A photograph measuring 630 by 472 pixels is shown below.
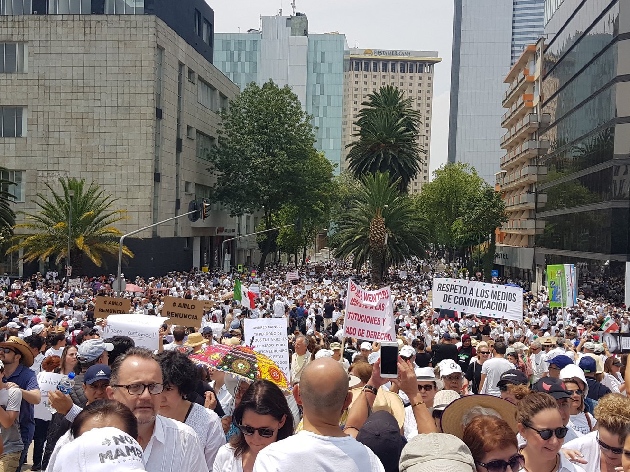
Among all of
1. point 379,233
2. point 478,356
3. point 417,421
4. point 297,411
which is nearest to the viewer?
point 417,421

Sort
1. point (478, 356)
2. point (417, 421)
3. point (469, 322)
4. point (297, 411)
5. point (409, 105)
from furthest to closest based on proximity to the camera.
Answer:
point (409, 105), point (469, 322), point (478, 356), point (297, 411), point (417, 421)

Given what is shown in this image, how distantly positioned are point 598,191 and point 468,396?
1876 inches

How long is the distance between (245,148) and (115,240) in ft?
48.7

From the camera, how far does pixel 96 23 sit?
152 ft

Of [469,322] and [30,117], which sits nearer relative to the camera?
[469,322]

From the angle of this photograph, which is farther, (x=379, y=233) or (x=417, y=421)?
(x=379, y=233)

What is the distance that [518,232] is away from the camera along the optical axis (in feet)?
244

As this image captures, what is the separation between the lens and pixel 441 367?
21.9ft

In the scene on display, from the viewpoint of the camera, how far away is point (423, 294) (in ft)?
113

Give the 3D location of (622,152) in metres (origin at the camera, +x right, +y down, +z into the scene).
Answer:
(18.39, -5.00, 45.15)

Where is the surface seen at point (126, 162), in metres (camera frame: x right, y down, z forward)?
(-11.40, -4.46, 46.57)

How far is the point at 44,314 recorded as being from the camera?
2121 cm

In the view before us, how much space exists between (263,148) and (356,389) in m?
50.8

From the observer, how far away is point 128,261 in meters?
45.3

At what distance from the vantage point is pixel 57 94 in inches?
1837

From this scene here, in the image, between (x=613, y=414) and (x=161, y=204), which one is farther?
(x=161, y=204)

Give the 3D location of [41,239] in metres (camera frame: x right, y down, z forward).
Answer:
(-14.39, 0.16, 40.59)

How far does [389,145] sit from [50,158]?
23.0 meters

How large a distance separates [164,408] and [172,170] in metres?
46.6

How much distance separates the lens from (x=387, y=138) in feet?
179

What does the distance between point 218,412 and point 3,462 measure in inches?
67.7

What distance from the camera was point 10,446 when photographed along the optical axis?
20.4 feet
